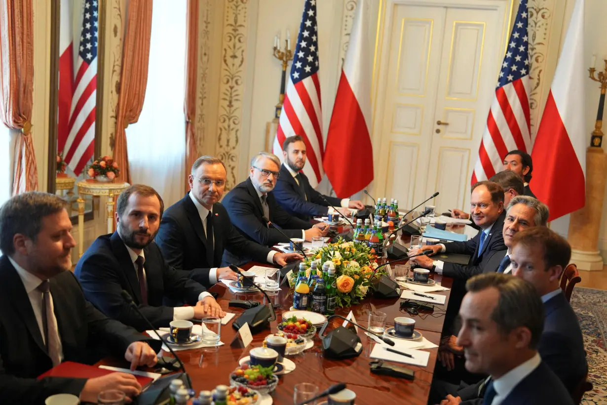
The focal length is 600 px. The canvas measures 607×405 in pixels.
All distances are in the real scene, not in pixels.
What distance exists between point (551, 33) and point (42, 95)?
18.8 ft

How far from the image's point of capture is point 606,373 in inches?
162

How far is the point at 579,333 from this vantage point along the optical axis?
2.06 meters

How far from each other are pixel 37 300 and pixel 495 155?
5965 millimetres

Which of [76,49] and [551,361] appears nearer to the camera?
[551,361]

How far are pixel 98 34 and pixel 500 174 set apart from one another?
12.3ft

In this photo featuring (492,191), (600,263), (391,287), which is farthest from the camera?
(600,263)

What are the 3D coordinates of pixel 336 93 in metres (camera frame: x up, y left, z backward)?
(1.42, -0.43, -7.79)

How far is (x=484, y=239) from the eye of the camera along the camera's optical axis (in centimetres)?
390

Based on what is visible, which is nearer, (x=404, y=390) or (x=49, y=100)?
(x=404, y=390)

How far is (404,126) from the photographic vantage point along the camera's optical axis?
7785mm

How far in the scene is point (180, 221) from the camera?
11.5 ft

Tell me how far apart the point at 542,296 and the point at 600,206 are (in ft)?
18.1

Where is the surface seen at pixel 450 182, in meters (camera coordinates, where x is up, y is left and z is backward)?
(0.26, -1.90, -7.77)

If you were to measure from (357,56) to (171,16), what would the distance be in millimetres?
2253

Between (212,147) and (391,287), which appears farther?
(212,147)

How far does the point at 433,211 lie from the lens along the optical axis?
5.45 metres

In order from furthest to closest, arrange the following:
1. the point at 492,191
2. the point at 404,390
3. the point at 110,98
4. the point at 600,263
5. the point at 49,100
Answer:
the point at 600,263, the point at 110,98, the point at 49,100, the point at 492,191, the point at 404,390

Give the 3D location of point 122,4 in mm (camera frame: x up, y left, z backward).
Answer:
(1906, 1740, -5785)

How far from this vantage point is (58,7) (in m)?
4.76

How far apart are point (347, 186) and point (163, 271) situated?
15.9 feet

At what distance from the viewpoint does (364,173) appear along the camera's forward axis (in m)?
7.64

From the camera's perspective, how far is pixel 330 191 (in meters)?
7.92
